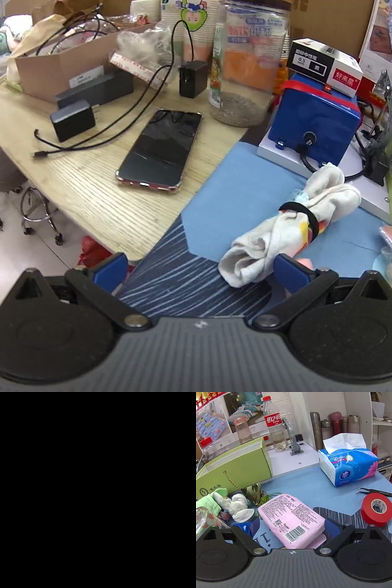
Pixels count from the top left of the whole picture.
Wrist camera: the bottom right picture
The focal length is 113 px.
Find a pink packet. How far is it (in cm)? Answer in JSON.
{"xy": [291, 521], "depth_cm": 16.6}
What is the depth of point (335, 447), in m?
0.243
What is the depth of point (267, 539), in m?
0.192
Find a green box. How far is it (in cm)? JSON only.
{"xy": [234, 473], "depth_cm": 26.9}
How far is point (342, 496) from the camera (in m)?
0.223
